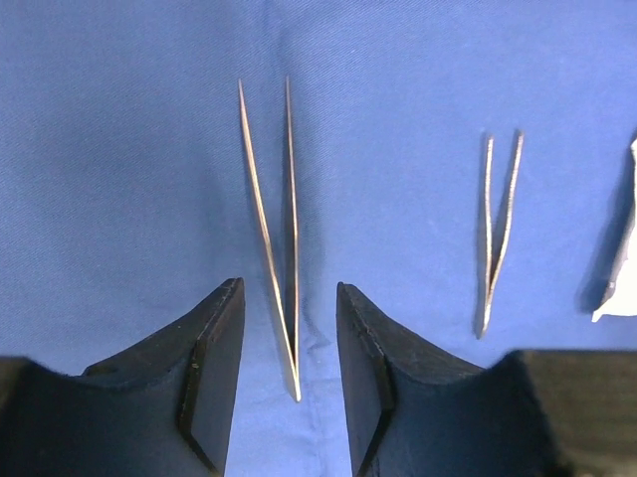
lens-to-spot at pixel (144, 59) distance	129 mm
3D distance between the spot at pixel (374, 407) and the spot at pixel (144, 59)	119 mm
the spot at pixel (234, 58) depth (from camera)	138 mm
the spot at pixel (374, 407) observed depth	80 mm
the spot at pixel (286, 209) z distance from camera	162 mm
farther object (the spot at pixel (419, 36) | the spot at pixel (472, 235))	the spot at pixel (472, 235)
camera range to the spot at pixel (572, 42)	179 mm
